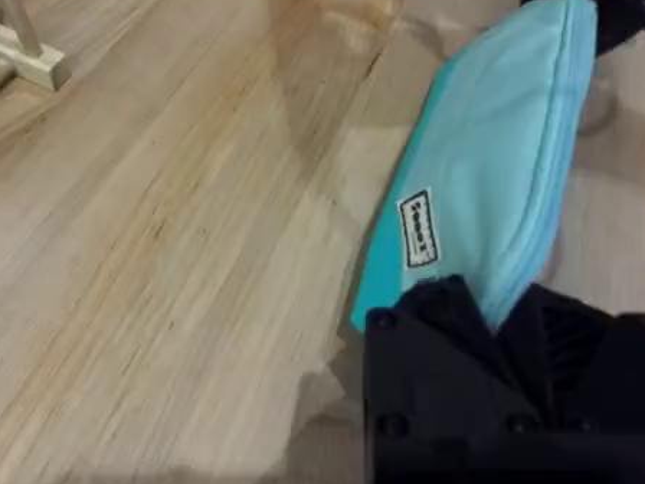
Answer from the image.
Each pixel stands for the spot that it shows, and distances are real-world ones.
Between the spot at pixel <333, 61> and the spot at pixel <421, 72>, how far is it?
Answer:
~5.9 centimetres
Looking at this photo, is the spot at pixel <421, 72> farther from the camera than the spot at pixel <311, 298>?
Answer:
Yes
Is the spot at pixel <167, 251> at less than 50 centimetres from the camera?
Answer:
Yes
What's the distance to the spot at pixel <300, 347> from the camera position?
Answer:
~24.5 centimetres
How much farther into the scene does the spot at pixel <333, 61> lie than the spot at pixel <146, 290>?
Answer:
~9.0 centimetres
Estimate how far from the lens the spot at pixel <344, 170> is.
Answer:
~29.8 centimetres
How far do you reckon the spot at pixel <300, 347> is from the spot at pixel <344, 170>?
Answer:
~10.7 centimetres
